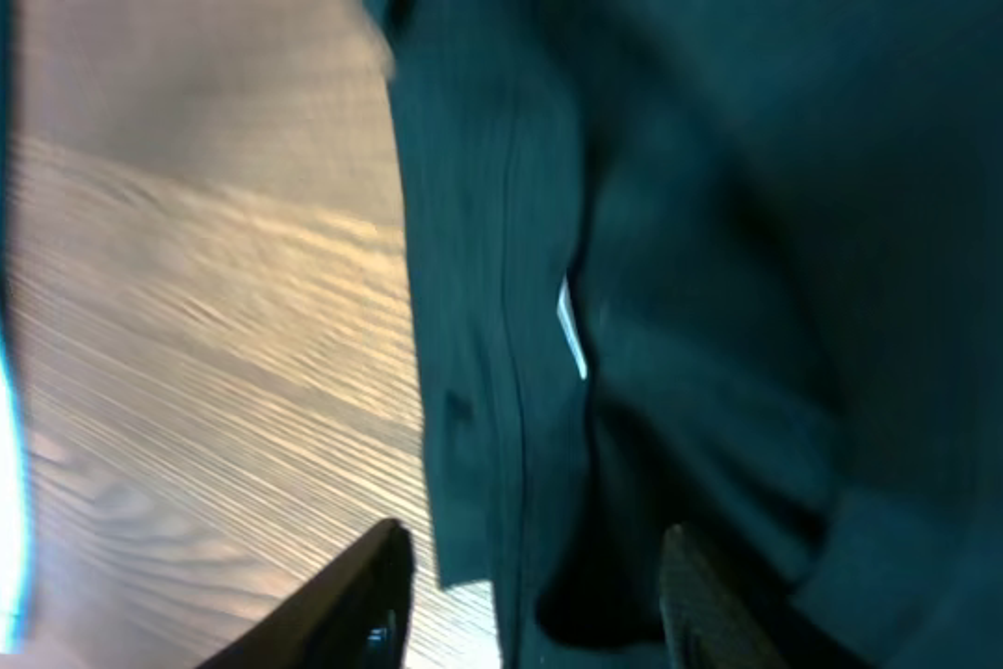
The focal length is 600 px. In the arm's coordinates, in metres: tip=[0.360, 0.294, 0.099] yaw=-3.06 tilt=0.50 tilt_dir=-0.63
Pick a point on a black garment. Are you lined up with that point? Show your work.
Black garment: at (814, 179)
Where the gripper would land: (664, 409)
Gap right in the image ≈ 0.041 m
Gap up in the image ≈ 0.070 m
Image right, in the arm's axes = (cos(yaw), sin(yaw)) = (cos(-3.06), sin(-3.06)) = (-0.997, -0.082)
Image up, in the arm's axes = (-sin(yaw), cos(yaw)) = (0.082, -0.997)
Move = gap right * image right + gap up * image up = 0.041 * (-0.997, -0.082) + 0.070 * (0.082, -0.997) = (-0.035, -0.073) m
Goal = tip + move = (0.360, 0.294) + (-0.035, -0.073) = (0.325, 0.221) m
Length of the move = sqrt((-0.035)^2 + (-0.073)^2) = 0.081 m
Lined up (within 0.02 m)? 0.081 >= 0.02, so no
